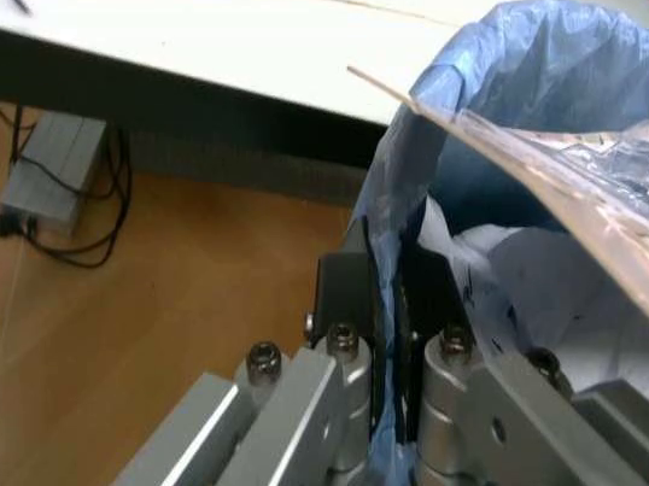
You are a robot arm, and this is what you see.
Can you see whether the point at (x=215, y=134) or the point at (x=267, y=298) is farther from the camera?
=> point at (x=267, y=298)
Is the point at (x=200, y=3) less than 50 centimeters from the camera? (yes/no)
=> Yes
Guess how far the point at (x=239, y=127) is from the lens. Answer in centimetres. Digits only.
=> 20.3
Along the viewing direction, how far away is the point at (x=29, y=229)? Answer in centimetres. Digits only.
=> 87.3
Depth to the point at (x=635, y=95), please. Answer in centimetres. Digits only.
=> 16.5
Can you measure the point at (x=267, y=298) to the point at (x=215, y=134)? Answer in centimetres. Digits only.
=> 84.0
